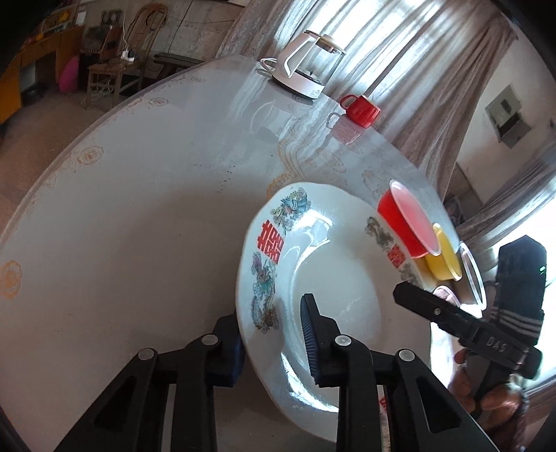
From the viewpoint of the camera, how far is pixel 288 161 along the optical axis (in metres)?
0.230

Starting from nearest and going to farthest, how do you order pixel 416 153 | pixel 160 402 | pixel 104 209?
1. pixel 160 402
2. pixel 104 209
3. pixel 416 153

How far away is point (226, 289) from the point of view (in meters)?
0.126

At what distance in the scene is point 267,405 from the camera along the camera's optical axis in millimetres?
99

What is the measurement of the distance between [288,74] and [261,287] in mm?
459

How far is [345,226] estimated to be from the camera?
0.588 feet

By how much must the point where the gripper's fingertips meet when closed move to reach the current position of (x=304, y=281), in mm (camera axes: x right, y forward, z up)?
(20, 15, 8)

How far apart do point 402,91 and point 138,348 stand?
1.903 m

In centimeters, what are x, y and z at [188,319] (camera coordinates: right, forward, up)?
(-4.8, 10.7, -4.2)

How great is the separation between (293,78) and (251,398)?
0.528 meters

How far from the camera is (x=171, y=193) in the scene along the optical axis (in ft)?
0.456

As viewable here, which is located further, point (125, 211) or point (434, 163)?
point (434, 163)

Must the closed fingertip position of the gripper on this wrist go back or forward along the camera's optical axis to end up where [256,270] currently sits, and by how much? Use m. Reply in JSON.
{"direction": "back", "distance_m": 0.032}

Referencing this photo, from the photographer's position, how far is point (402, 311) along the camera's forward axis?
0.168m

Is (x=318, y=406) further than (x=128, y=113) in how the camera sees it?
No

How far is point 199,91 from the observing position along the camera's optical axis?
22.9cm

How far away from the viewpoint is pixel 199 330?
0.106 m

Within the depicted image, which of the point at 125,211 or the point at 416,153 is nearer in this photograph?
the point at 125,211

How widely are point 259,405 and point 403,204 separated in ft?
0.951

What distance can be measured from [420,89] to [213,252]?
186.4cm

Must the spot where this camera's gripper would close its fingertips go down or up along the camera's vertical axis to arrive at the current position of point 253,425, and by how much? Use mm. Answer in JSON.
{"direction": "down", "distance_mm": 69}

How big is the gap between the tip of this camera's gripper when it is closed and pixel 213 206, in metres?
0.079

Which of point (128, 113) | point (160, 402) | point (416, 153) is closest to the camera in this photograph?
point (160, 402)

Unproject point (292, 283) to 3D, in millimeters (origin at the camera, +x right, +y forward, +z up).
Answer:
(11, 138, -26)

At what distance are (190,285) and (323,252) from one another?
0.334ft

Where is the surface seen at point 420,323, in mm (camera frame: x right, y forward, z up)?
(136, 158, -76)

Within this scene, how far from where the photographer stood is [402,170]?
0.518m
